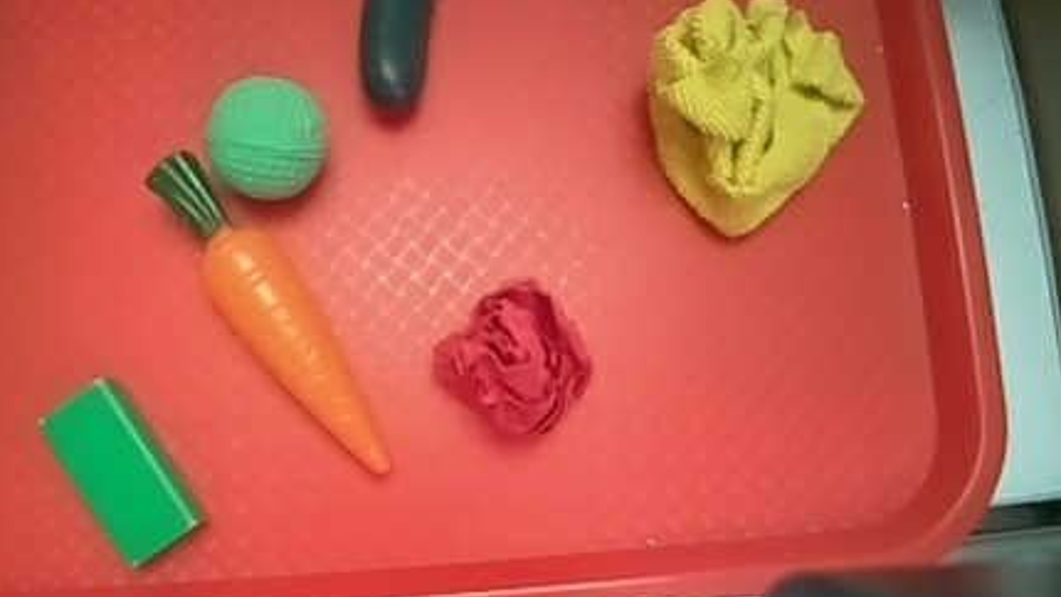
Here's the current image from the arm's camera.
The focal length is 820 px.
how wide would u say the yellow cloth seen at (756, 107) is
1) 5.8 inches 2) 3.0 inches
2
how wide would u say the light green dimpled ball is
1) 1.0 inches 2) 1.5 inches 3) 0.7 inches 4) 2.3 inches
2
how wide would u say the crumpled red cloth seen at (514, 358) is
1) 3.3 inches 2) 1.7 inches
2
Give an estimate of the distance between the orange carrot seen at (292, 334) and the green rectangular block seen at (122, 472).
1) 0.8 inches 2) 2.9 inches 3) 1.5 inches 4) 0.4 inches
2
